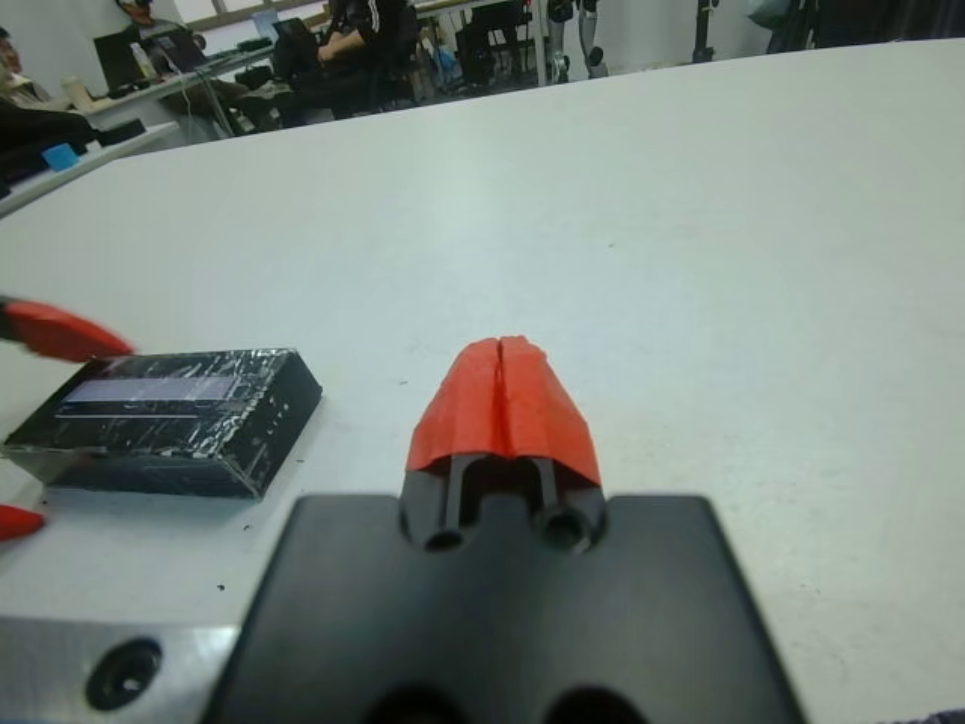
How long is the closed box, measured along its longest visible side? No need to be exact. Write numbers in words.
Eleven centimetres.

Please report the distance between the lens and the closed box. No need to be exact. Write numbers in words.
Sixteen centimetres.

